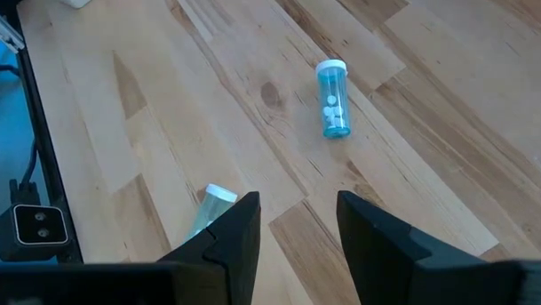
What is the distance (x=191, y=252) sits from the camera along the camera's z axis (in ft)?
0.20

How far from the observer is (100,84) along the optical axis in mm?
358

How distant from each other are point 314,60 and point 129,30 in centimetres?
25.5

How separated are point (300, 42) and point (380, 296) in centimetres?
25.8

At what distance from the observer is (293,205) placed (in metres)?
0.24

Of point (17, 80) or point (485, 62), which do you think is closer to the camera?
point (485, 62)

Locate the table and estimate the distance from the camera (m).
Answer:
(332, 100), 0.243 m

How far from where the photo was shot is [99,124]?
0.34m

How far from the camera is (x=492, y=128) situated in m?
0.21

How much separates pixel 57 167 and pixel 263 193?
26.0cm

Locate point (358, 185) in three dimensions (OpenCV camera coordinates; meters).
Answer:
(0.070, 0.026, 0.226)

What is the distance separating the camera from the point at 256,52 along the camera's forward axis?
297mm

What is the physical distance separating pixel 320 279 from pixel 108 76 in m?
0.34

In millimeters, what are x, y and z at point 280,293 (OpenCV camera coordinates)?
(8, 109, 221)

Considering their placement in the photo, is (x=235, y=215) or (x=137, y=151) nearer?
(x=235, y=215)

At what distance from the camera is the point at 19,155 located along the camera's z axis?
14.13 inches

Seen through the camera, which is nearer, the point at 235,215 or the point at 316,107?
the point at 235,215

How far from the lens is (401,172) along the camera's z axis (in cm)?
21.9
